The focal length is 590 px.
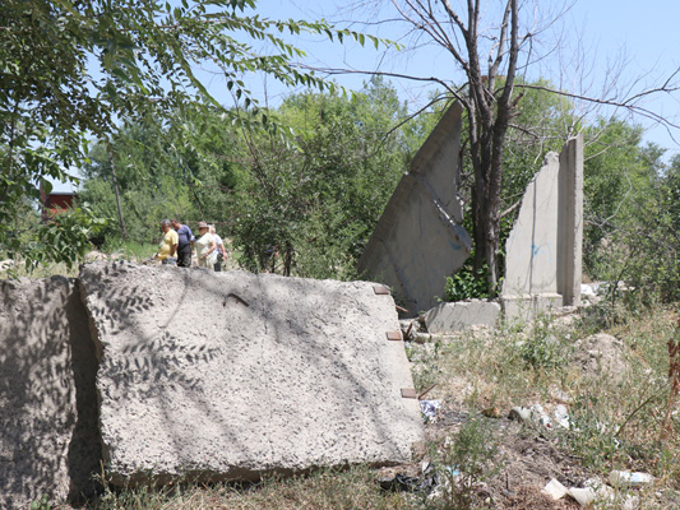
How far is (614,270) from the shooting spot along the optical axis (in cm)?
824

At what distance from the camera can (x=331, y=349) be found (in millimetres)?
3814

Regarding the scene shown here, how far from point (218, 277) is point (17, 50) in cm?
175

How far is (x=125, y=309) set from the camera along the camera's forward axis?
3.33 m

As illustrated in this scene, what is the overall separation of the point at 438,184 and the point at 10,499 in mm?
6963

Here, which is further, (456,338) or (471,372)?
(456,338)

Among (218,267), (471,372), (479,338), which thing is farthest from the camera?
(218,267)

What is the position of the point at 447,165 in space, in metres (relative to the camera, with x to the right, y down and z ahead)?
(1.56, -1.31, 8.68)

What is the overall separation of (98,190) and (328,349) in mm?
29783

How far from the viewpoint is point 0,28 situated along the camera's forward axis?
3044mm

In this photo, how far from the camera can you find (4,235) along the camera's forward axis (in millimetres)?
3145

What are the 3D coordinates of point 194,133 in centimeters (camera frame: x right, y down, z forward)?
(-100, -84, 406)

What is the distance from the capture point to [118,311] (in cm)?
331

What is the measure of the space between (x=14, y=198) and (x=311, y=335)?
1.98 m

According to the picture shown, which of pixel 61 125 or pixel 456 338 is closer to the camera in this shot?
pixel 61 125

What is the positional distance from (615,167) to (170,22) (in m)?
21.4

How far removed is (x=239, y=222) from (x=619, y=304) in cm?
614

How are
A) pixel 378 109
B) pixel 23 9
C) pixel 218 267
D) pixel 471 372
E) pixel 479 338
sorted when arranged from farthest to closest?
pixel 378 109 → pixel 218 267 → pixel 479 338 → pixel 471 372 → pixel 23 9

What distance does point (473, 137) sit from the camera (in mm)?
8802

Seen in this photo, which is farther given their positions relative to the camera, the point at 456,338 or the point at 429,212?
the point at 429,212

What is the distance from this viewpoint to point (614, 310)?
7494 millimetres

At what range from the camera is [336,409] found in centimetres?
361

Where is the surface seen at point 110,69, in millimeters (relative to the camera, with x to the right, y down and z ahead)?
(-848, -686, 2184)
